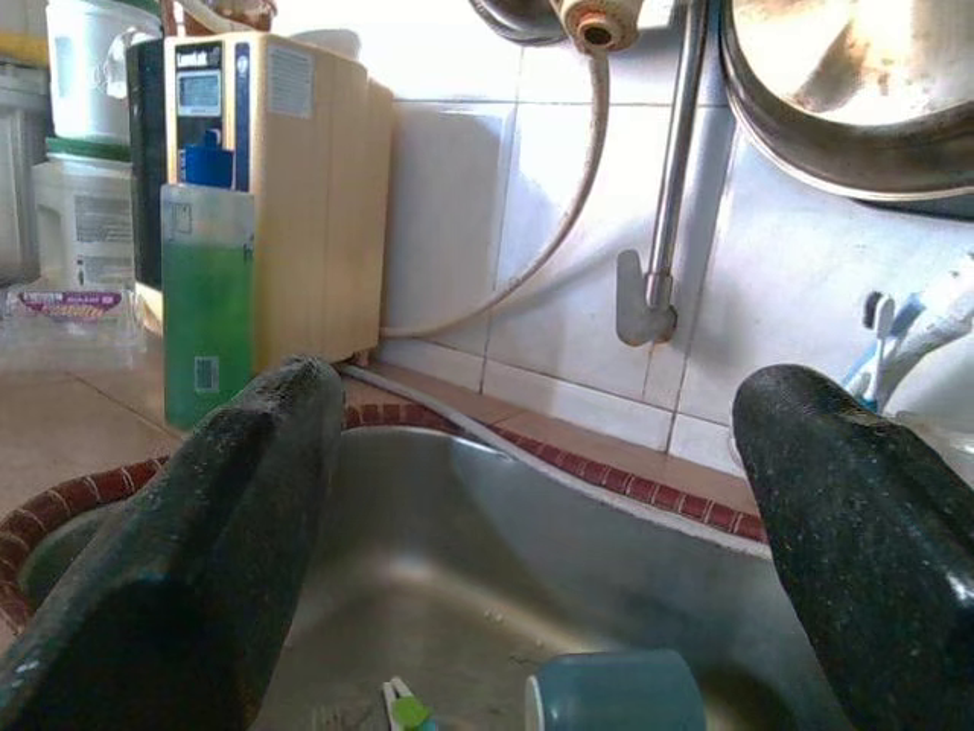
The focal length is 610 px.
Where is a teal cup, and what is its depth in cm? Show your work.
Position in the image: (615, 698)
Endpoints: (525, 689), (699, 689)
Size in pixels = 699 − 525 = 174 px
Real size ≈ 10.6 cm
Depth = focal length × real size ÷ size in pixels = 610 × 10.6 ÷ 174 = 37.2 cm
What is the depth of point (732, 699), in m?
0.409
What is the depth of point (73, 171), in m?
0.652
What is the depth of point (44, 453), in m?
0.390
